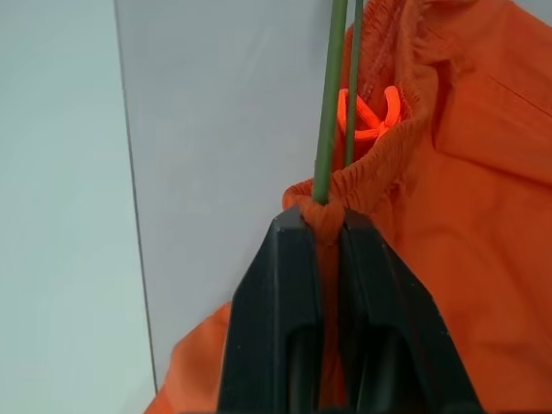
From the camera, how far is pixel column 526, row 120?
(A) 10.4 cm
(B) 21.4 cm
B
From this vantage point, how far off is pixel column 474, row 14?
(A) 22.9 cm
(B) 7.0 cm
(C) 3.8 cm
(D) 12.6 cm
A
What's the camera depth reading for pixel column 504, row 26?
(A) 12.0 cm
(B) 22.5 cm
B
